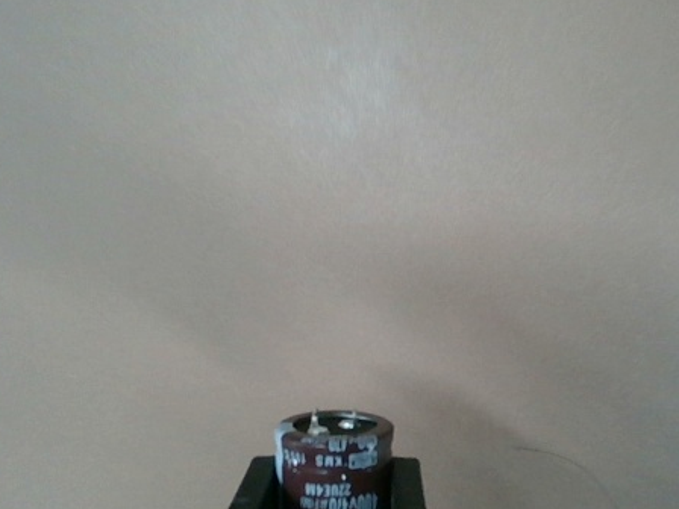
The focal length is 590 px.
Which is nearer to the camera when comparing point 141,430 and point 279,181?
point 279,181

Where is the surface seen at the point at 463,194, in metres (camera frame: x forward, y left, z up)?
(0.238, -0.050, 0.024)

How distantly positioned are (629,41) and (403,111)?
0.291 feet

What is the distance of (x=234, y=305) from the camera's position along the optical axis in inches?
10.36

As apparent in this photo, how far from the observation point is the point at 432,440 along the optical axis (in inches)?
9.76

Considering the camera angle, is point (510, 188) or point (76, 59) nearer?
point (510, 188)

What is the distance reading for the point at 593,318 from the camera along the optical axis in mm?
230

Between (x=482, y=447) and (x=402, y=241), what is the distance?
0.094 m

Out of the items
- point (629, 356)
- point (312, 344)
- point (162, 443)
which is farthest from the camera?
point (162, 443)

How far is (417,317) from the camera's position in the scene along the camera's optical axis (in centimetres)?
24.5

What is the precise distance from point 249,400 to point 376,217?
101mm

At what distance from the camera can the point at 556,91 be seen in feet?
0.744

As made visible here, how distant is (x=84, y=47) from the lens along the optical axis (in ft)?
0.882

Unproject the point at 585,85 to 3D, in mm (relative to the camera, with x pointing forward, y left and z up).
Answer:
(224, -95, 65)

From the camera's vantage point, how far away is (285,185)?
25.4 centimetres

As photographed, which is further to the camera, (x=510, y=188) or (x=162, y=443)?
(x=162, y=443)

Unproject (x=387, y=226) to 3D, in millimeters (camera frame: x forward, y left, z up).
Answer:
(245, -20, 11)

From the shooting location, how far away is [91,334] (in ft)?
0.918

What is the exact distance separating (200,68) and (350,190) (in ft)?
0.272

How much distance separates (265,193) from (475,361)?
0.374 ft

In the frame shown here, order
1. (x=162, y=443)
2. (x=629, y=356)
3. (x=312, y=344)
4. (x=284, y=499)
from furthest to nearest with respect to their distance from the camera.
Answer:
(x=162, y=443) → (x=312, y=344) → (x=629, y=356) → (x=284, y=499)

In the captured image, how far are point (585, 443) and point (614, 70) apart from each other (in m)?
0.149

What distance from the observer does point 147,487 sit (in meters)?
0.280
